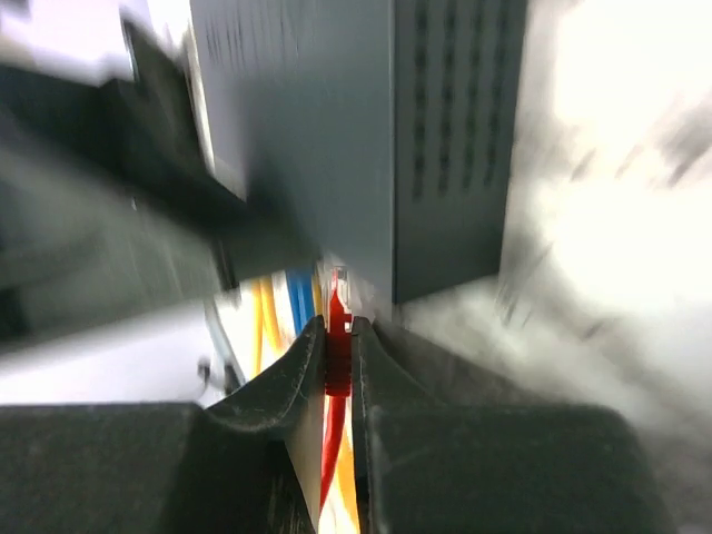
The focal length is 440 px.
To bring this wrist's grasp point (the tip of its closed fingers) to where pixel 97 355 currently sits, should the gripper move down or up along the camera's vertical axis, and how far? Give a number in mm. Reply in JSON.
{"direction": "down", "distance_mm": 120}

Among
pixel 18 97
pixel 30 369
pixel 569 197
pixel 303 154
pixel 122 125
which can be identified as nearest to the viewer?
pixel 569 197

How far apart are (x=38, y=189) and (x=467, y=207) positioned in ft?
0.349

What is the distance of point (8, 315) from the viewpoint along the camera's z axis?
0.118 metres

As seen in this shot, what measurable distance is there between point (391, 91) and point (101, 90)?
0.159 metres

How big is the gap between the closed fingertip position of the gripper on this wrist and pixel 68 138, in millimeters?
119

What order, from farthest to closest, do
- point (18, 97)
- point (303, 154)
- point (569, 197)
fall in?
point (18, 97)
point (303, 154)
point (569, 197)

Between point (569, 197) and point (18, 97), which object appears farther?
point (18, 97)

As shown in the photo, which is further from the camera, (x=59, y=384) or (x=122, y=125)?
(x=59, y=384)

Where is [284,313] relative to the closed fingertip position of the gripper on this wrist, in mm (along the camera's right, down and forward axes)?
(-37, 5, 100)

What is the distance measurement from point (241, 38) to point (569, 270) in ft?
0.334

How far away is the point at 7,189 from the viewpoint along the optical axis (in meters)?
0.113

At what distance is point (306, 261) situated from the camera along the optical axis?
0.480 ft

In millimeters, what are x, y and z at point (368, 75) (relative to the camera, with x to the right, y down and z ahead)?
(2, -31, 69)

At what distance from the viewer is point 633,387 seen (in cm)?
6.7

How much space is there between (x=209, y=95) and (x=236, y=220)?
5.1 centimetres

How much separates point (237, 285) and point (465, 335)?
56 millimetres

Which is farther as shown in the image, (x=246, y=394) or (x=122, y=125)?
(x=122, y=125)

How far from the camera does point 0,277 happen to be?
4.52 inches

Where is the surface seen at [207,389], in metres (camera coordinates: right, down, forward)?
(-0.275, 0.219, 0.790)

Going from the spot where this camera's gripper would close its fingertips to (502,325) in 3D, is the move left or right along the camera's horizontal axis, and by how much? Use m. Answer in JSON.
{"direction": "right", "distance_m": 0.036}

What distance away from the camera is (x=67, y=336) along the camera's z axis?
11.2cm

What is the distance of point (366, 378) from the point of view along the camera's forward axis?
90 mm

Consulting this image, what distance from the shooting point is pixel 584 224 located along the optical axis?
68 mm

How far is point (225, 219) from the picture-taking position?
0.509ft

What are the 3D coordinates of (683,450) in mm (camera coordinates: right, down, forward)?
(47, 26, 62)

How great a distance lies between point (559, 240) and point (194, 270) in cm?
7.8
